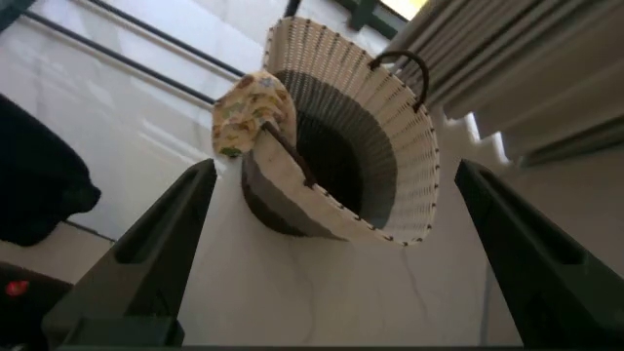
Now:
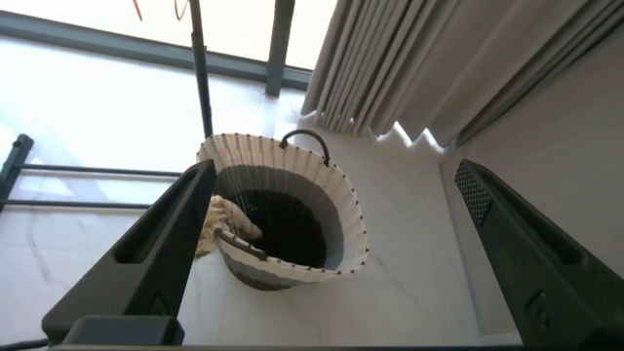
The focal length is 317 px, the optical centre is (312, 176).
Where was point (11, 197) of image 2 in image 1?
[31, 8]
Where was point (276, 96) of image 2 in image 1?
[356, 30]
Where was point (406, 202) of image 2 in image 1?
[449, 201]
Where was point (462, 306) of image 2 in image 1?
[467, 332]
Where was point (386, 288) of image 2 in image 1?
[398, 280]
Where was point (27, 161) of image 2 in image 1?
out of view
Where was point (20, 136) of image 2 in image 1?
out of view
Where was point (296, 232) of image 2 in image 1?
[332, 180]
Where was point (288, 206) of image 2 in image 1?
[335, 147]
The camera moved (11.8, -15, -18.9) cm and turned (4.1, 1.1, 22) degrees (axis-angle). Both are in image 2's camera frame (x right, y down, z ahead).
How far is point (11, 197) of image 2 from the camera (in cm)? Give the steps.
Match in image 1: (31, 8)
Lens distortion: too large to triangulate
Depth ≈ 107.1 cm
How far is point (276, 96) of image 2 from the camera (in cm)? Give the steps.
Match in image 1: (356, 30)
Lens distortion: small
With the camera's turn undone = (356, 30) rotated by (-4.1, -1.1, -22) degrees = (297, 52)
Shift in y = 52 − 96 = -44 px
Pixels from centre = 52 − 176 = -124 px
Depth = (focal length × move down − pixels from centre × move ahead) / shift = (317 × (-15) − (-124) × (-18.9)) / (-44) = (-4755 − 2343.6) / (-44) = -7098.6 / (-44) = 161.3 cm
